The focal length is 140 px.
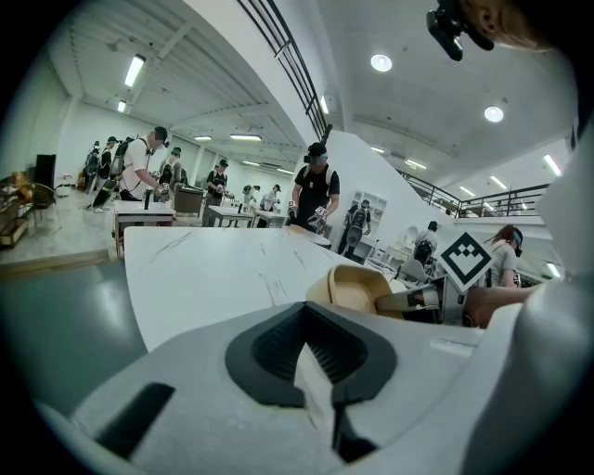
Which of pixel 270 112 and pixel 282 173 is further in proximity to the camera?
pixel 282 173

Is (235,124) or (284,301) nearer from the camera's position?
(284,301)

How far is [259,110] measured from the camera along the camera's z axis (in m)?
2.105

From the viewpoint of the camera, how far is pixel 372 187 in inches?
141.27

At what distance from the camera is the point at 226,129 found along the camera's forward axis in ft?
11.259

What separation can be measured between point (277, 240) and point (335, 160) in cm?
412.4

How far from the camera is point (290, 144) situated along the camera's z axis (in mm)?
3770

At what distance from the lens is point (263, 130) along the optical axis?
3.236m

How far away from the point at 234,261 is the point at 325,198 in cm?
139.1

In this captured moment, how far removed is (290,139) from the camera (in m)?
3.448

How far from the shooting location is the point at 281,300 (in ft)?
0.756

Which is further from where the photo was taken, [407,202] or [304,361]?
[407,202]

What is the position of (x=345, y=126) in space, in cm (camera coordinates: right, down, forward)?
(198.1, -476.1, 501.4)

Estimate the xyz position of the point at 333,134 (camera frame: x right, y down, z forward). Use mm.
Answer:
(1078, -3280, 3850)

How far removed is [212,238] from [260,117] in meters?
3.584

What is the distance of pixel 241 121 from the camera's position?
2.868 m

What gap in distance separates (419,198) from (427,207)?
366mm
